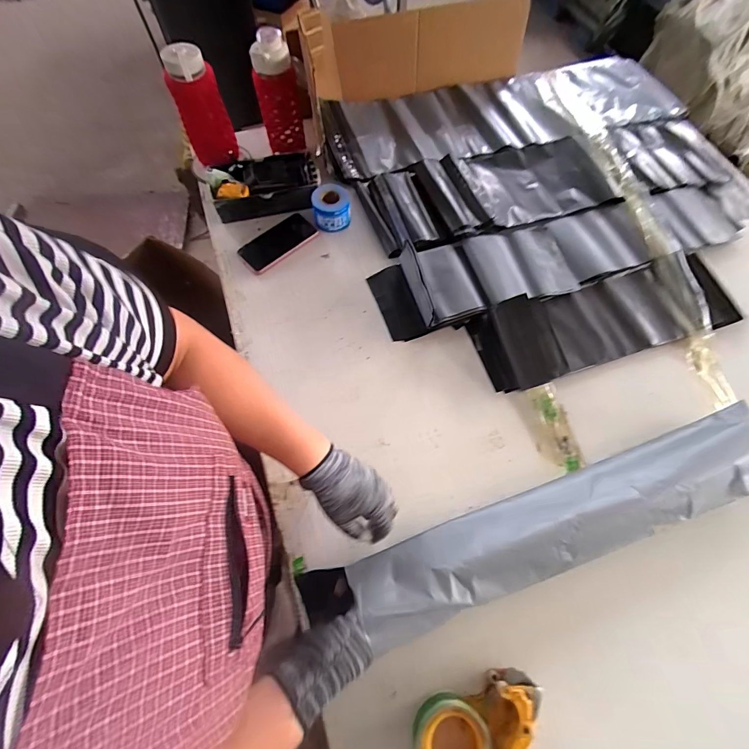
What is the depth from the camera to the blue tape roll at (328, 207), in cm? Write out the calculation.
Edges: (331, 183), (331, 232)
True span parallel to the image plane: about 10.3 cm
Span in the image = 232 - 183 = 49 px
Focal length: about 370 px
Distance = focal length * true span / span in the image = 370 * 10.3 / 49 = 77.8 cm
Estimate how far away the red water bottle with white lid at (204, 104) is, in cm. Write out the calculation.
Edges: (175, 42), (224, 164)
True span parallel to the image plane: about 27.6 cm
Span in the image = sqrt((224 - 175)^2 + (164 - 42)^2) = 131 px
Distance = focal length * true span / span in the image = 370 * 27.6 / 131 = 78.0 cm
